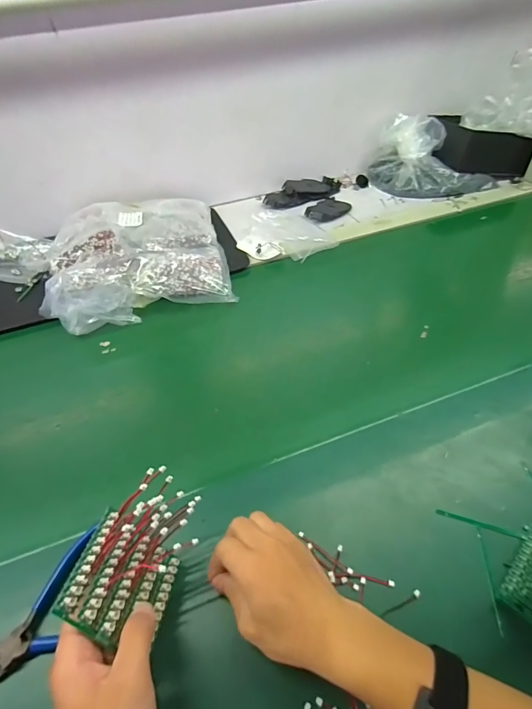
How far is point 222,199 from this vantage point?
1.018 metres

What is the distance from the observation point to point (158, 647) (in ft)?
1.064

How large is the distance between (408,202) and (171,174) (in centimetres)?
57.1

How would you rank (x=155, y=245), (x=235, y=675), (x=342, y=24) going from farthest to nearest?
(x=342, y=24) > (x=155, y=245) > (x=235, y=675)

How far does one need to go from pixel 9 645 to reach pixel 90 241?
58.4 cm

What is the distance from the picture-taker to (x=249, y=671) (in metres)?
0.308

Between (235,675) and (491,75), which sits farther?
(491,75)

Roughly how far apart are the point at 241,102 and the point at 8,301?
0.675 meters

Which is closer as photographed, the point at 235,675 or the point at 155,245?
the point at 235,675

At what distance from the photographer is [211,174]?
980mm

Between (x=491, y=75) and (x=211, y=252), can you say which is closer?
(x=211, y=252)

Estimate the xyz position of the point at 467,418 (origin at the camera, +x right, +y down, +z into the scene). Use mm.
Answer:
(240, 76, 455)

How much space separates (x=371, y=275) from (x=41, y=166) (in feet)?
2.383

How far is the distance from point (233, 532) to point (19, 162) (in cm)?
86.0

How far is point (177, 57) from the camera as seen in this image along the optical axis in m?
0.799

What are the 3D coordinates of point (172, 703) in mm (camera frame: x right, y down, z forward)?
(-74, 274, 301)

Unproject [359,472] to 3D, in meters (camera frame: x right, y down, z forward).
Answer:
(0.102, 0.128, 0.415)

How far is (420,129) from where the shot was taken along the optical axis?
2.943 ft

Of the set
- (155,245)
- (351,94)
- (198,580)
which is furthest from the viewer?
(351,94)

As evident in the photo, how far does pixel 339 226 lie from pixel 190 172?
0.425m

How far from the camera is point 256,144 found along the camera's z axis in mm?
959

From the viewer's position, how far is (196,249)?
67.8cm

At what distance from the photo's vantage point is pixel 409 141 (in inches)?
34.76
